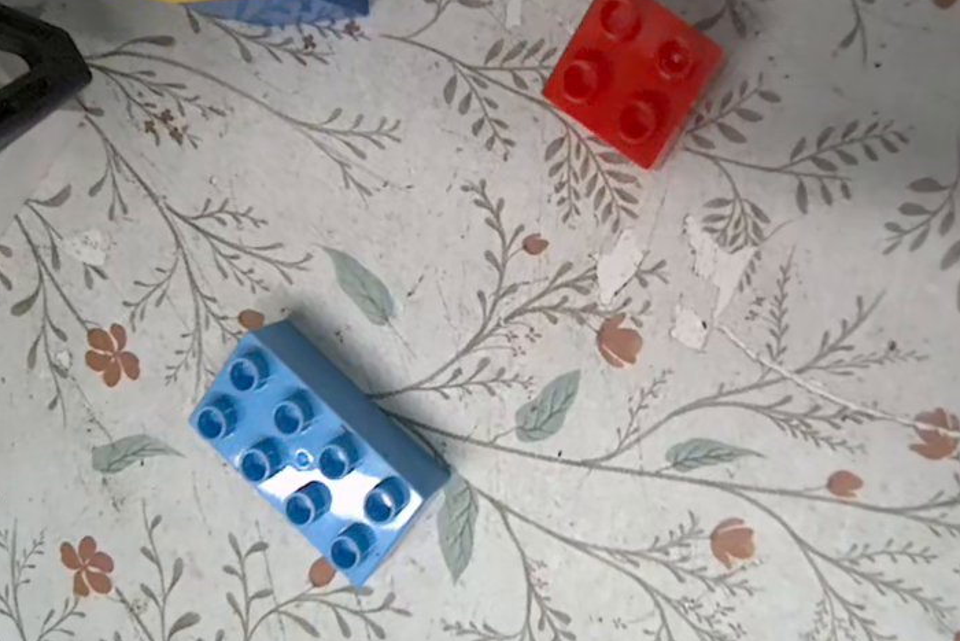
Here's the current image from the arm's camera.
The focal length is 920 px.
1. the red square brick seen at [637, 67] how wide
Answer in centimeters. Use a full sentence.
In reality, the red square brick seen at [637, 67] is 3.2 cm wide.
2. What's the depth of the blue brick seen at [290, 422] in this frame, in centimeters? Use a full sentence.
The range from the camera to the blue brick seen at [290, 422] is 24.0 cm.
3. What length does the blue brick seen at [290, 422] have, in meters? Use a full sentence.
Based on the photo, the length of the blue brick seen at [290, 422] is estimated at 0.062 m.
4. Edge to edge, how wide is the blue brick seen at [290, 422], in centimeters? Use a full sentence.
The blue brick seen at [290, 422] has a width of 3.6 cm.
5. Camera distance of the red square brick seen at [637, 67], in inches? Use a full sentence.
Relative to the camera, the red square brick seen at [637, 67] sits at a depth of 8.5 in.
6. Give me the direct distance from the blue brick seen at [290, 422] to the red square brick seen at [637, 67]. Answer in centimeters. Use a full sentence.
Taking depth into account, the blue brick seen at [290, 422] and the red square brick seen at [637, 67] are 12.3 cm apart.
